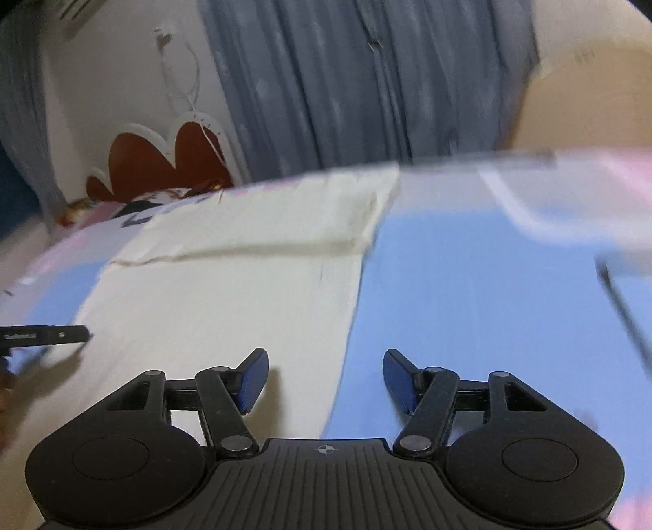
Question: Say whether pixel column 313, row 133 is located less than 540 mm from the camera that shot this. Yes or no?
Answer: No.

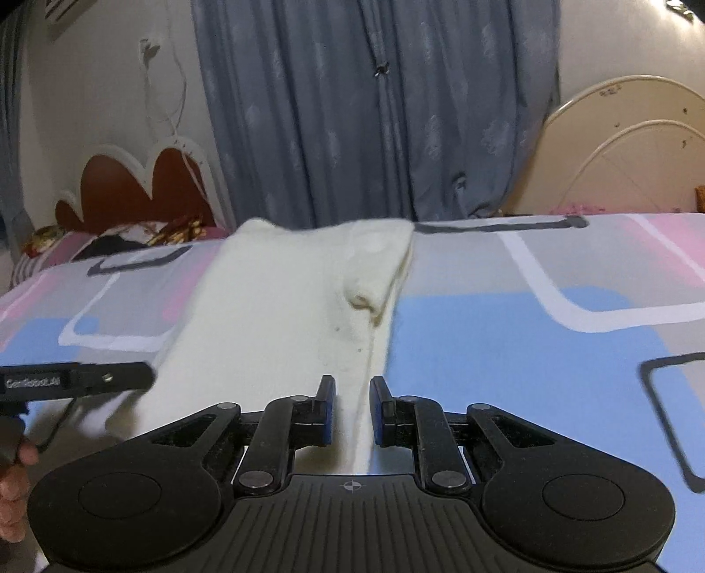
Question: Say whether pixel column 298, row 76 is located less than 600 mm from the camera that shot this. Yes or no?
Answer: No.

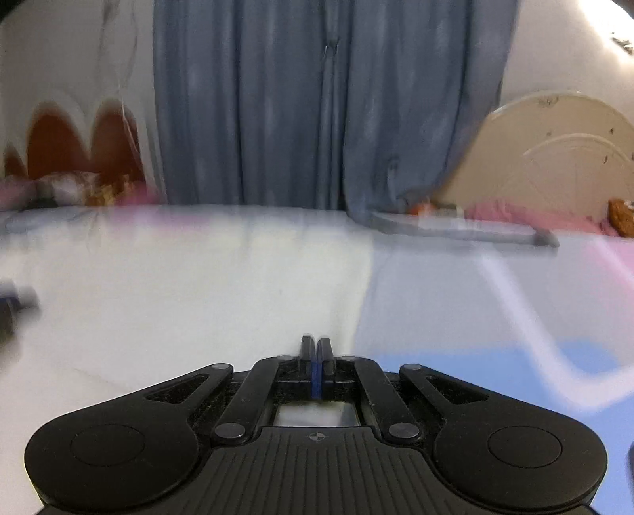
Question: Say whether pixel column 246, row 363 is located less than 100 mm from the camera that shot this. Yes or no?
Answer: No.

